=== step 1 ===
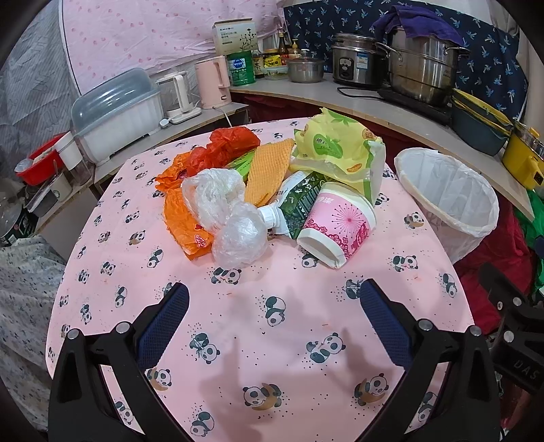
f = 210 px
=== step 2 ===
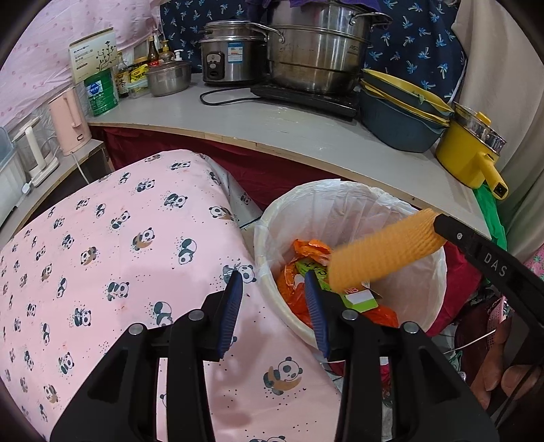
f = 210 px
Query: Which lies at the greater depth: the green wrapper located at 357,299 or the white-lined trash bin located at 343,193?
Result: white-lined trash bin
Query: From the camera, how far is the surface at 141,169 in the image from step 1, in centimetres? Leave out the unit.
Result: 47
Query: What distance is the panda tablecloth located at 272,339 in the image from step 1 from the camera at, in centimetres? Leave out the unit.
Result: 18
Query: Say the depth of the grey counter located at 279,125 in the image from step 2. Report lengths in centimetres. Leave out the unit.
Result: 39
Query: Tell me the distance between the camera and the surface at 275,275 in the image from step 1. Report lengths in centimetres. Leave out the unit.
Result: 23
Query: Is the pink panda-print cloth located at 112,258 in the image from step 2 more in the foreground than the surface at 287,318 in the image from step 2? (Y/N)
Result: N
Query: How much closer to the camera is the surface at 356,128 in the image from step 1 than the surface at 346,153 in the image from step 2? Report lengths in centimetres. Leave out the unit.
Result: 10
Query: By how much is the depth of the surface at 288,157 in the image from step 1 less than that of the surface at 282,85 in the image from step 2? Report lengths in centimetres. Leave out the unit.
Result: 18
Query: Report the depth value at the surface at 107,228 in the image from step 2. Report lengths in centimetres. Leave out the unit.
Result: 24
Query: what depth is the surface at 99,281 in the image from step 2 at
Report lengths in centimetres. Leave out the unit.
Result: 19
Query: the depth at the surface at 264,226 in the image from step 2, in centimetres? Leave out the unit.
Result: 24
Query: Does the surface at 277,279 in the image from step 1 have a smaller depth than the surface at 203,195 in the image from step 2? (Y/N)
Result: Y
